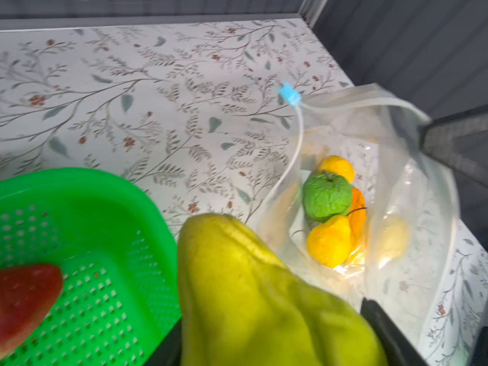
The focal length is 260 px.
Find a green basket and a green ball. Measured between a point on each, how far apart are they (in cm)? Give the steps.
Green basket: pixel (76, 219), depth ≈ 22.0 cm
Green ball: pixel (326, 187), depth ≈ 34.0 cm
Difference across the image ≈ 23.8 cm
Depth difference = 34.0 - 22.0 = 12.0 cm
Straight-line distance = √(difference across the image² + depth difference²) = √(23.8² + 12.0²) = 26.7 cm
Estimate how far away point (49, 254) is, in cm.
23.2
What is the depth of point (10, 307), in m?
0.184
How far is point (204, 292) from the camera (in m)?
0.070
